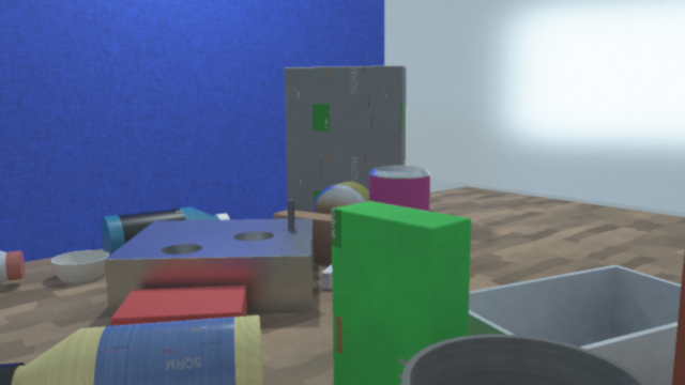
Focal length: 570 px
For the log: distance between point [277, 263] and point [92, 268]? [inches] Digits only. 9.2
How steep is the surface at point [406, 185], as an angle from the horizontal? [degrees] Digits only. 90
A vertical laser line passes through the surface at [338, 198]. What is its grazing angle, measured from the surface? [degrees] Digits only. 0
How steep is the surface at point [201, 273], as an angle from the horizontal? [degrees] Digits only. 90
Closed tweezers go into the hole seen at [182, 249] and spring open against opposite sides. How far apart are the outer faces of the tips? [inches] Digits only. 1.5
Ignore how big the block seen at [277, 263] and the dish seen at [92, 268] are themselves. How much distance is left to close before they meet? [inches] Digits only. 1.7
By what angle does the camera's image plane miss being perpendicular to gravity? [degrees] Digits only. 80
